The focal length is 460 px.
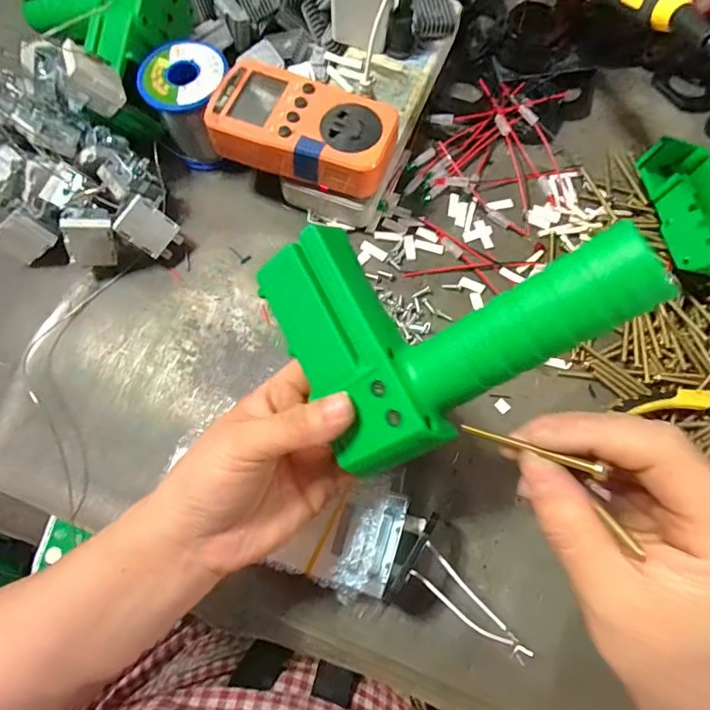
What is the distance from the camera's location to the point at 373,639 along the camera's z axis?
0.916ft

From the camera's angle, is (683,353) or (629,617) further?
(683,353)

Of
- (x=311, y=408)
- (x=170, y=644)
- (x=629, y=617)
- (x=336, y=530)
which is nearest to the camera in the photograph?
(x=629, y=617)

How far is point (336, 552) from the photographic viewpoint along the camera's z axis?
267 millimetres

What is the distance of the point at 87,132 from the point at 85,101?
0.03 meters

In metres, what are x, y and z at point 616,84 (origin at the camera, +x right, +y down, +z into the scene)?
(0.233, -0.242, 0.407)

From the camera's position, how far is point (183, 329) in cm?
33.6

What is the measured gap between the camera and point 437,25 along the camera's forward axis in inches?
14.68

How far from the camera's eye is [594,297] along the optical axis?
159 mm

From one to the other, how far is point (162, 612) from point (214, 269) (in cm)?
23.3

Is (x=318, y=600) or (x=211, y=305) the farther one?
(x=211, y=305)

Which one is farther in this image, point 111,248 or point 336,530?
point 111,248

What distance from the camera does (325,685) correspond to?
0.30 metres

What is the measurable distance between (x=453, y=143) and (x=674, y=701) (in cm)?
36.9

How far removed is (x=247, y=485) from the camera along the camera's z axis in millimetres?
201

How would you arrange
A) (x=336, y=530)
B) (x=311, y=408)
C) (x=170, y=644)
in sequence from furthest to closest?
(x=170, y=644) > (x=336, y=530) > (x=311, y=408)

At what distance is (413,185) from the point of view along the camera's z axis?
0.37m

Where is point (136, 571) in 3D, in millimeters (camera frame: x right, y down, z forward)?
(-99, 98, 207)

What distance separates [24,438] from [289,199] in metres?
0.25

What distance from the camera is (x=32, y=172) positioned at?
0.33 meters

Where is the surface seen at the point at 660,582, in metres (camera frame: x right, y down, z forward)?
(0.099, 0.074, 0.148)

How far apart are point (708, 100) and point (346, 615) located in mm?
504

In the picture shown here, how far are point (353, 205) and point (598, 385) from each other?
21.6 centimetres
